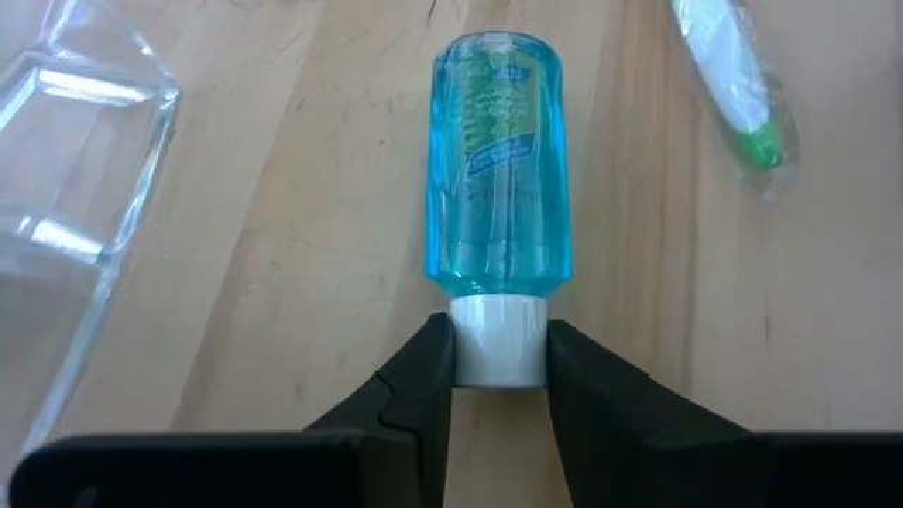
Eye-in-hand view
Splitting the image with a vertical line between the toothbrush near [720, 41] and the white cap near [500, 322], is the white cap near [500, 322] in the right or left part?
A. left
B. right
A
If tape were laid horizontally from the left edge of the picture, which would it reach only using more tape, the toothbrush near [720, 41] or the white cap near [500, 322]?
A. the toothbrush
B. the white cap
A
